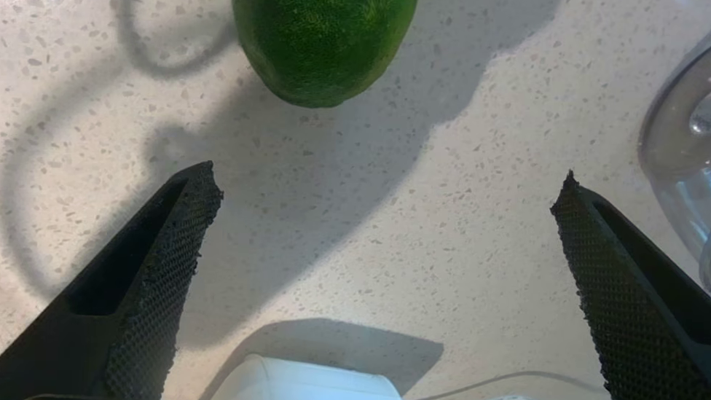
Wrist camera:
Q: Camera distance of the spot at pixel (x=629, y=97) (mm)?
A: 278 mm
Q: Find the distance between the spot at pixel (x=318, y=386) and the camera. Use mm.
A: 292 mm
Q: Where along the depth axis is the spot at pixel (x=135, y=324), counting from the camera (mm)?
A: 81 mm
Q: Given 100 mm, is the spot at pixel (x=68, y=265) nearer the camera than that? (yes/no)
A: no
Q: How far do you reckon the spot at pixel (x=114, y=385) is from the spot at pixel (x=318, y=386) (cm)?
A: 23.7 cm
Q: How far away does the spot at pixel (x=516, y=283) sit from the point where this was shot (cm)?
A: 34.8 cm
